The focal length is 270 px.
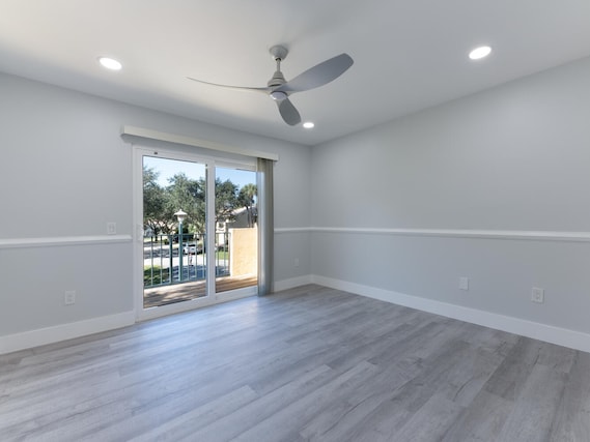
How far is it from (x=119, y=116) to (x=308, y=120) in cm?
219

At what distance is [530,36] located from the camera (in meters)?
1.92

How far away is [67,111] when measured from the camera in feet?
9.19

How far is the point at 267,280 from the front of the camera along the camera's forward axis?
165 inches

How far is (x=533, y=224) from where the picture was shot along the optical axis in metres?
2.46

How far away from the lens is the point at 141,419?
1620mm

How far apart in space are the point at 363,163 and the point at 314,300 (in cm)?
215

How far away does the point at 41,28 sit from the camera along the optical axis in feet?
6.38

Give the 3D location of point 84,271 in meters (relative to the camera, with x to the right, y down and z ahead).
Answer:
(-2.16, 0.52, 2.88)

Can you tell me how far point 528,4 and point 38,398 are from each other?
406 centimetres

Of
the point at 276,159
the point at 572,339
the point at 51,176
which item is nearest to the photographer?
the point at 572,339

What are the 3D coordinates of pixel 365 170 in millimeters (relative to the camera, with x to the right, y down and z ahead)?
(1062, -762, 3990)

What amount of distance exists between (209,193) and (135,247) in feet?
3.72

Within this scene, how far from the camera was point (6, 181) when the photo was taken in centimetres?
254

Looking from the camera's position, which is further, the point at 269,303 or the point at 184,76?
the point at 269,303

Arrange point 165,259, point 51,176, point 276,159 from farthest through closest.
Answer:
point 276,159
point 165,259
point 51,176

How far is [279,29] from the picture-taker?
189cm

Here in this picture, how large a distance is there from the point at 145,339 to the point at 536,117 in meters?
4.31

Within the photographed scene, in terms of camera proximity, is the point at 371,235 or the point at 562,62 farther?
the point at 371,235

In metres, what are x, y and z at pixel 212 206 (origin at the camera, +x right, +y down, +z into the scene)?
(-1.14, -0.20, 3.78)

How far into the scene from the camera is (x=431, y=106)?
3152 mm

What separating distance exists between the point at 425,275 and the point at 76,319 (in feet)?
12.7
